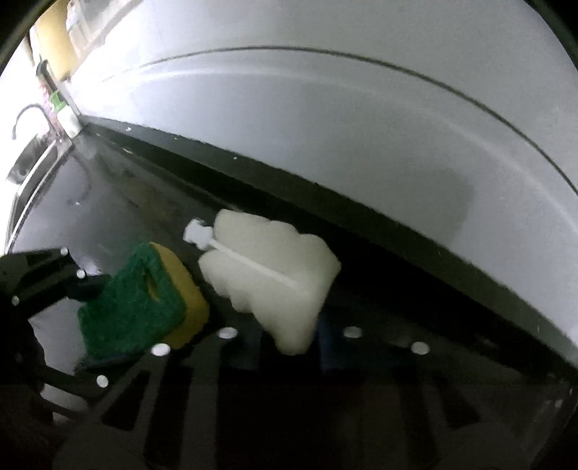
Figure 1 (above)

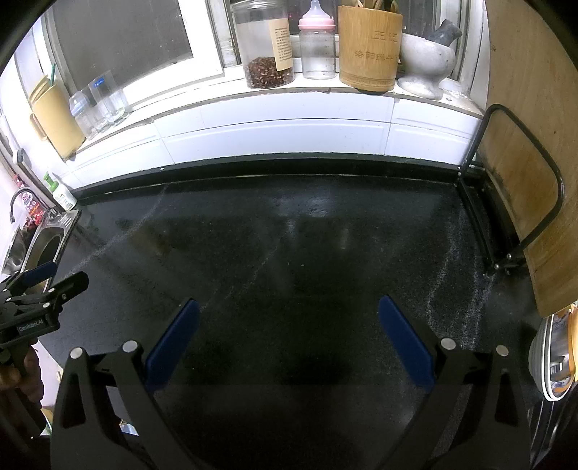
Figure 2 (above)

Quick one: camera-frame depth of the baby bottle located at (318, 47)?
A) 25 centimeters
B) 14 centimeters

A)

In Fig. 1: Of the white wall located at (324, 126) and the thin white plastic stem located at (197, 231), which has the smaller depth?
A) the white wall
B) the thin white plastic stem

A)

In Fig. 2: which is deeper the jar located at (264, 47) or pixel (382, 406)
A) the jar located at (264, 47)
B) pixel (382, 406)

A)

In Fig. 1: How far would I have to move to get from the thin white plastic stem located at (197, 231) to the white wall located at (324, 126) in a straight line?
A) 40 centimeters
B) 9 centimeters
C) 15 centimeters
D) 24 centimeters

B)

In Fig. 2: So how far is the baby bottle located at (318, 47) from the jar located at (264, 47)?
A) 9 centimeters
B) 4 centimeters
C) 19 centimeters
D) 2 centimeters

A)

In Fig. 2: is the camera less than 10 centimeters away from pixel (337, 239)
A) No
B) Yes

A)

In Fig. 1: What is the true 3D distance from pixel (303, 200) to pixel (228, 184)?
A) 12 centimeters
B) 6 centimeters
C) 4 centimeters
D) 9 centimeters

B)

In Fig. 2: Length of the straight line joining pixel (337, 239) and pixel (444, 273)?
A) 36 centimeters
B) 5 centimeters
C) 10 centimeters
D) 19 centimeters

D)

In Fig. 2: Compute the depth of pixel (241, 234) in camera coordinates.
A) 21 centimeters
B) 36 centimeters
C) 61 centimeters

B)

